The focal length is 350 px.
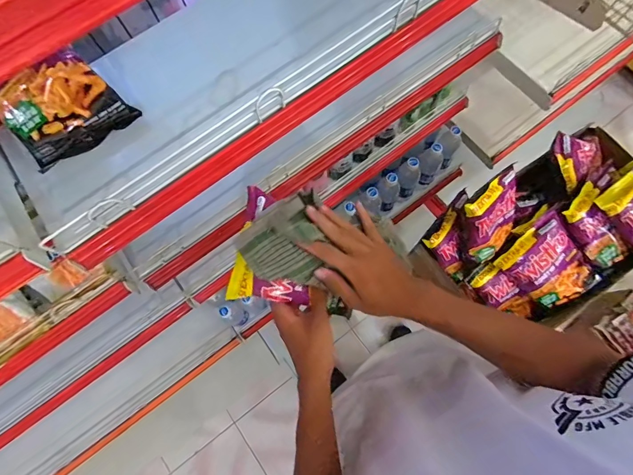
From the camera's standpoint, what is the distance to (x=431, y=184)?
3.532 ft

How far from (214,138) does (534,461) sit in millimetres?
468

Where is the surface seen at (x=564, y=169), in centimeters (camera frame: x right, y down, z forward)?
(52.3, -14.3, 73.2)

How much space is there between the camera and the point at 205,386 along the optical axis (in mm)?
1393

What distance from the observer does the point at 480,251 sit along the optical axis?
68.6 cm

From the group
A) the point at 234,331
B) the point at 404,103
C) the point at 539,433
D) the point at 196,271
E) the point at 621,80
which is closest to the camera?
the point at 539,433

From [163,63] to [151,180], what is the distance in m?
0.22

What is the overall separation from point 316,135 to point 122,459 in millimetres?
1402

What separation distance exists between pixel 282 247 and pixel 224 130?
179 millimetres

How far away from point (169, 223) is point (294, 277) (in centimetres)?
30.7

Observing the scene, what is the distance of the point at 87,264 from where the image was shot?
1.491 ft

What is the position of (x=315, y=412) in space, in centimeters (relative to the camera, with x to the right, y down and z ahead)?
(-0.1, 21.2, 42.1)

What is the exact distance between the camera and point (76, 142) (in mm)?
447

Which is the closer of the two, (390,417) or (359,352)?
(390,417)

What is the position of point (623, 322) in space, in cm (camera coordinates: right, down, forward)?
(107.7, 29.7, 121.9)

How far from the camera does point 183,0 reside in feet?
1.84

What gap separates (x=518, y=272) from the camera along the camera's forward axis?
70.3 cm

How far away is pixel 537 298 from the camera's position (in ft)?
2.36

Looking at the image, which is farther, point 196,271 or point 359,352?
point 359,352

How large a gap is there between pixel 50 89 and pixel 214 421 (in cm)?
134.9

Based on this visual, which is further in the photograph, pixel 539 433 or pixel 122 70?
pixel 122 70

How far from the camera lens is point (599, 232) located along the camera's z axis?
70.1 cm

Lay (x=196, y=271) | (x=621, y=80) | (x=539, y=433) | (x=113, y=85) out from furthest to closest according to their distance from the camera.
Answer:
(x=621, y=80) > (x=196, y=271) > (x=113, y=85) > (x=539, y=433)
